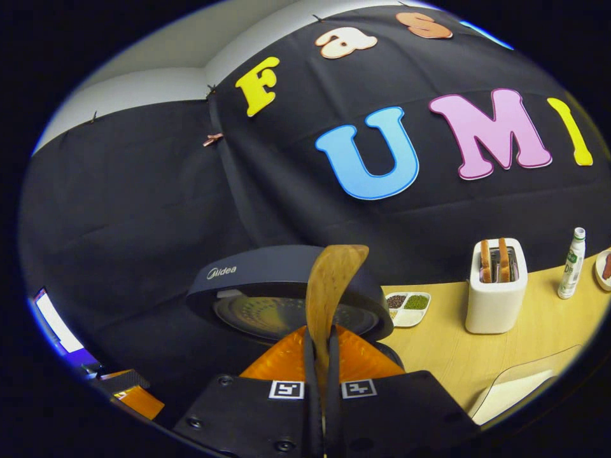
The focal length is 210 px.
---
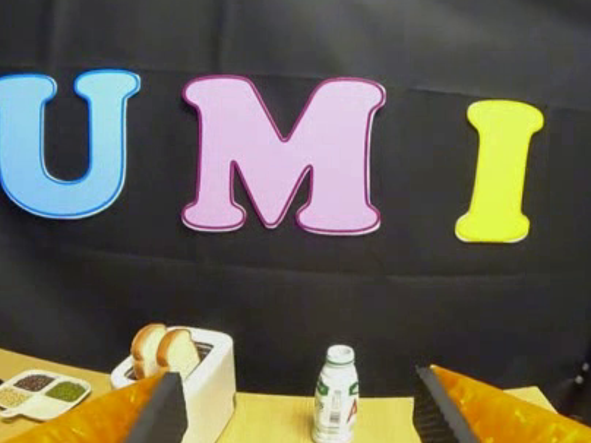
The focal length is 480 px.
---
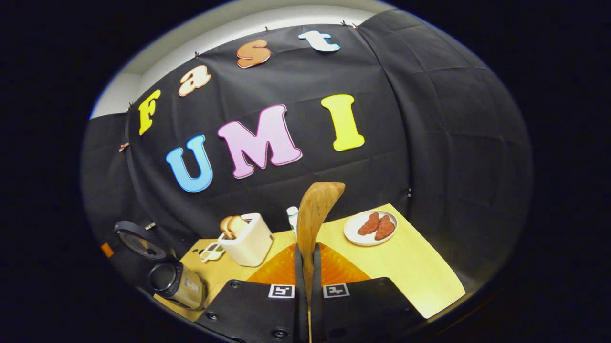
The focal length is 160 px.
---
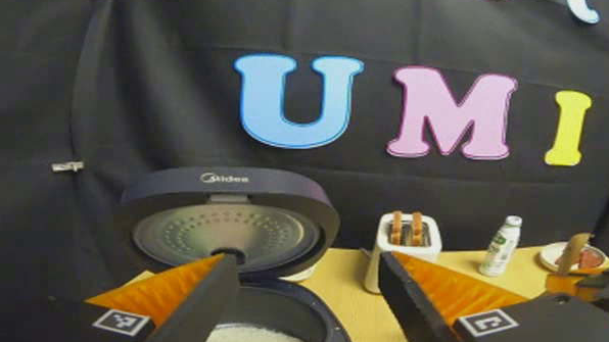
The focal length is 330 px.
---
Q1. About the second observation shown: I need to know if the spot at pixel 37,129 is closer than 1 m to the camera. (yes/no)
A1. yes

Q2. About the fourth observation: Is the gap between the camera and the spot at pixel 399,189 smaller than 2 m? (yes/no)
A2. yes

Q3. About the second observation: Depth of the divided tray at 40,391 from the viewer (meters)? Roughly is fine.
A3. It's roughly 0.72 m from the lens.

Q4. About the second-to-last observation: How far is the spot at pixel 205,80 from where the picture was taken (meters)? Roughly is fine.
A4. Depth: 0.57 m.

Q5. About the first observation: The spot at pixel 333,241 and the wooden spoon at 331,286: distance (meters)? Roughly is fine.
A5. Around 0.64 m.

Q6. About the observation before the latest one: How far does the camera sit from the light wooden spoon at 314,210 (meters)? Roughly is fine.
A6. It's roughly 0.12 m from the lens.

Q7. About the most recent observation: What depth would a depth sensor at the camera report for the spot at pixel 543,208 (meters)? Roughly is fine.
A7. Estimated at 0.79 m.

